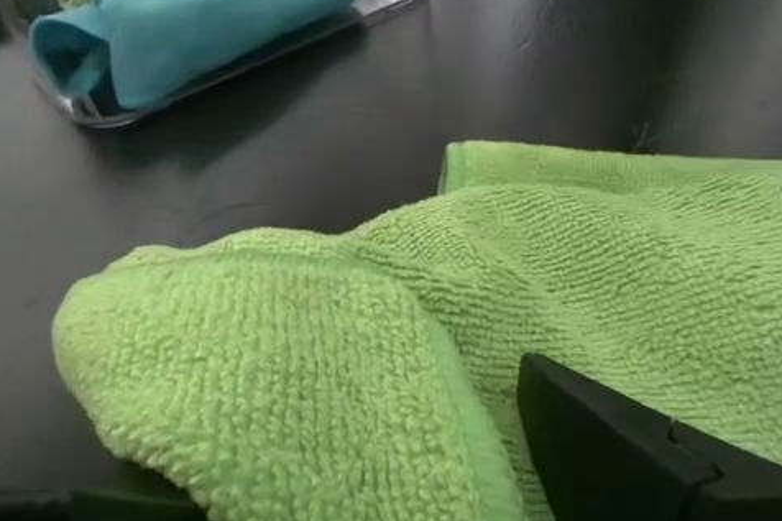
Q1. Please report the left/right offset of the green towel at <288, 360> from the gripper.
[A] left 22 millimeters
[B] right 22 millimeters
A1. A

